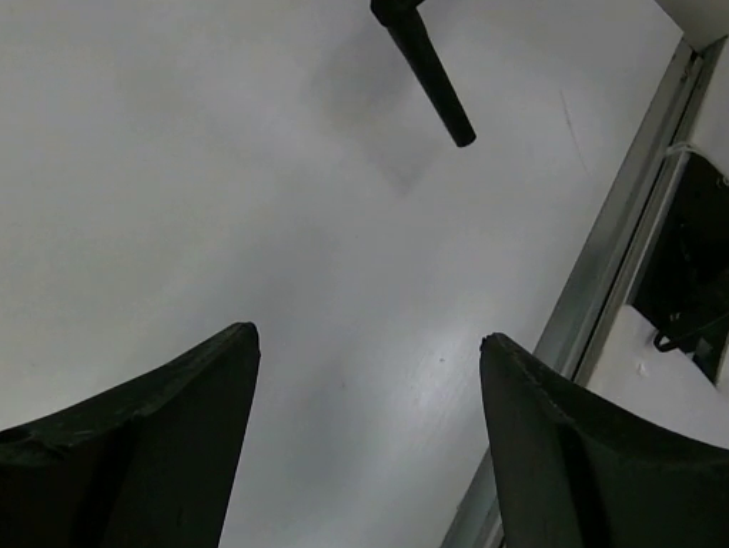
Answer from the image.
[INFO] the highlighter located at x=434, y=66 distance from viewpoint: 27.5 cm
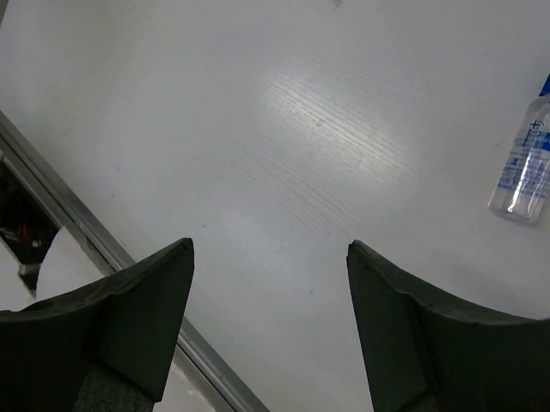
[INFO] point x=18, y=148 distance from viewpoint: 56.3 cm
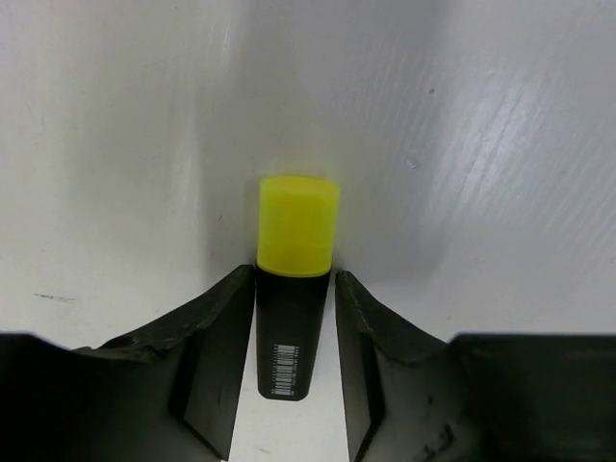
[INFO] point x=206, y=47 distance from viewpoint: 11.2 cm
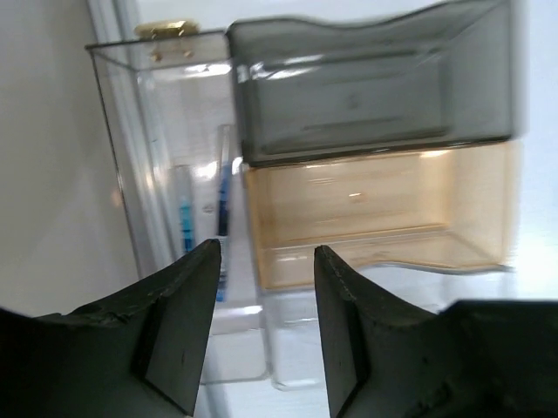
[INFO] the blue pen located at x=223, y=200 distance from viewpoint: 27.0 cm
